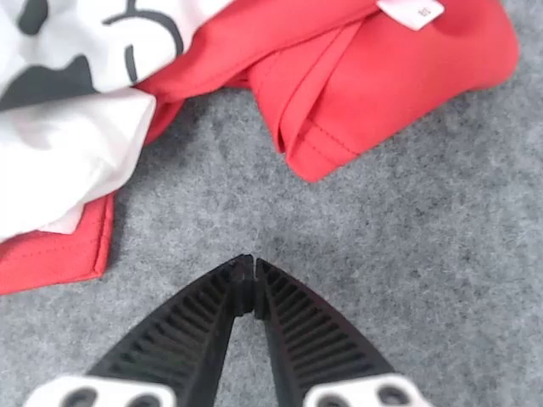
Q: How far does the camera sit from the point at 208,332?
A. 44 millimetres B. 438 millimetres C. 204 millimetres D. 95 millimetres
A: D. 95 millimetres
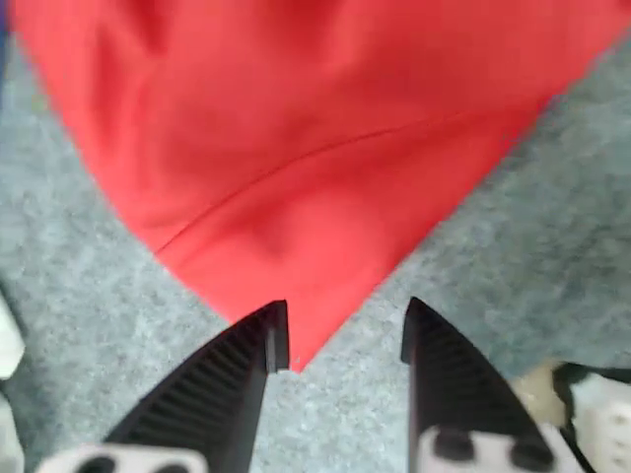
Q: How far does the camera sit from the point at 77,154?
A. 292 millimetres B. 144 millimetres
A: B. 144 millimetres
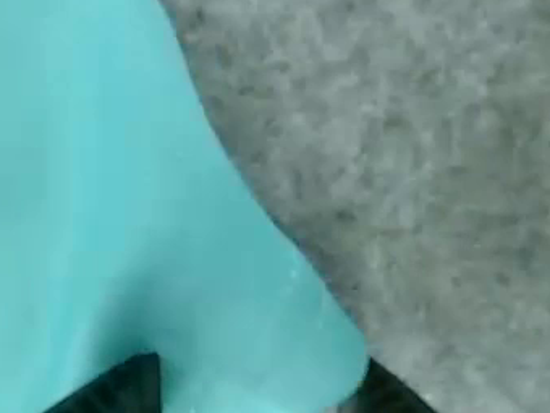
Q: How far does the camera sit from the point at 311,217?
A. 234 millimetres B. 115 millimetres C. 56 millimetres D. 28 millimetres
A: B. 115 millimetres
